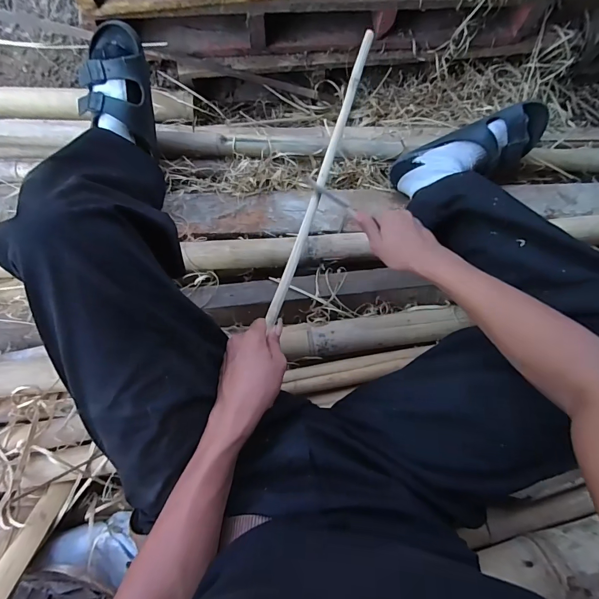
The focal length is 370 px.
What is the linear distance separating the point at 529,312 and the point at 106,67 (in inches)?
27.26

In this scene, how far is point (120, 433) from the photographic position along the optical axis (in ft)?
1.133

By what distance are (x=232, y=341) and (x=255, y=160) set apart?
418 mm

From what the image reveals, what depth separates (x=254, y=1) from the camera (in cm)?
72.8

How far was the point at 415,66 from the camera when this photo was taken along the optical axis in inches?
36.99

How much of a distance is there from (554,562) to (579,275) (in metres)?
0.348

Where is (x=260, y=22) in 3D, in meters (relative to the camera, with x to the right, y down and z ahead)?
(-0.082, -0.581, 0.769)

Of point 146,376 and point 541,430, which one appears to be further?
point 541,430

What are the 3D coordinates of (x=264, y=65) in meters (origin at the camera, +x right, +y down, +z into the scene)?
(-0.080, -0.542, 0.850)

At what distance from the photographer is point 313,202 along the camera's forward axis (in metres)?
0.521

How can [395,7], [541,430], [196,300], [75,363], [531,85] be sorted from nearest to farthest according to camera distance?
1. [75,363]
2. [541,430]
3. [196,300]
4. [395,7]
5. [531,85]

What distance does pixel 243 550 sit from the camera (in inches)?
13.08

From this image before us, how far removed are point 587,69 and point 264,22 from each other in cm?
84.1

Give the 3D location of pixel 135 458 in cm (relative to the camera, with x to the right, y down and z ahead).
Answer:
(-15.8, 15.4, 35.4)

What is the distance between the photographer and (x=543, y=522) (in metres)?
0.499

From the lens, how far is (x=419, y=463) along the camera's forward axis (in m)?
0.415

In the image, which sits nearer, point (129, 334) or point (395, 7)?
point (129, 334)

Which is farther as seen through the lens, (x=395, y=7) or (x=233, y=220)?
(x=395, y=7)

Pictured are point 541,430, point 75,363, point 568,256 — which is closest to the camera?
point 75,363

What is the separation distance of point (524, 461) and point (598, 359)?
0.153 meters

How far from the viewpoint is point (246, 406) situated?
37.0 cm

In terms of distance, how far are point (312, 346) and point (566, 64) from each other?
3.117 ft

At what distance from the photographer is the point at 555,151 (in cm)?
71.4
